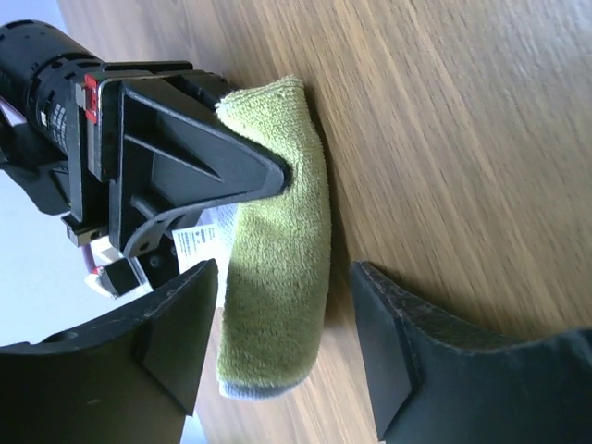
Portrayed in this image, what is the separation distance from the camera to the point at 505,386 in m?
0.049

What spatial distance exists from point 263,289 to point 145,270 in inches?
5.24

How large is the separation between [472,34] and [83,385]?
11.3 cm

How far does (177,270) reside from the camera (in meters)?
0.261

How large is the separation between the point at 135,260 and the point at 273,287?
5.43 inches

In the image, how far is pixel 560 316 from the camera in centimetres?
9.1

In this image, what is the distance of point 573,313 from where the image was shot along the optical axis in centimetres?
8.8

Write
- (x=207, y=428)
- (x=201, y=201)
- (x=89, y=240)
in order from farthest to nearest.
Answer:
(x=207, y=428), (x=89, y=240), (x=201, y=201)

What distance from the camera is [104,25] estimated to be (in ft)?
1.405

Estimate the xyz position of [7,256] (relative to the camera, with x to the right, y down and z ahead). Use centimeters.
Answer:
(-47.9, 4.8, 59.0)

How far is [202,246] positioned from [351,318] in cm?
10.1

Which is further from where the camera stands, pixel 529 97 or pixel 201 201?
pixel 201 201

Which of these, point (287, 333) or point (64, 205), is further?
point (64, 205)

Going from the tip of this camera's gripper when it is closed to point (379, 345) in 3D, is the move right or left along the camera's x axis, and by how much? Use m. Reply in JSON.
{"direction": "right", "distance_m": 0.030}

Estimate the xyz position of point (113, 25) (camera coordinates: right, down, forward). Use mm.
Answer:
(-204, -222, 394)

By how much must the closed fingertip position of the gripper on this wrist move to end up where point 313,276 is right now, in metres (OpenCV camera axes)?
(0.012, 0.004, 0.000)

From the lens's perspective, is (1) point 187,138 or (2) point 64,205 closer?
(1) point 187,138

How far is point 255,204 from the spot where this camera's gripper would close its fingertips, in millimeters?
30

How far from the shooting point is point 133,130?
0.163 m

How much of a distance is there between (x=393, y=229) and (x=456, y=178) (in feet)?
0.106

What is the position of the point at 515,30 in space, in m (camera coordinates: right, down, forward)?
(0.050, -0.045, 0.082)

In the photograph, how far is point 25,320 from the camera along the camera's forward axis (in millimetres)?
585

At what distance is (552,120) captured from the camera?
8.0cm

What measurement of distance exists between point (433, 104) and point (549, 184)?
3.8 cm

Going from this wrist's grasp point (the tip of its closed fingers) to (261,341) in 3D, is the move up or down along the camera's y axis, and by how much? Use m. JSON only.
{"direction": "down", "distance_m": 0.030}

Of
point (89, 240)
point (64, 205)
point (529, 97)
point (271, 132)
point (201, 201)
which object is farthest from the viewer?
point (64, 205)

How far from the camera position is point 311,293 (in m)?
0.150
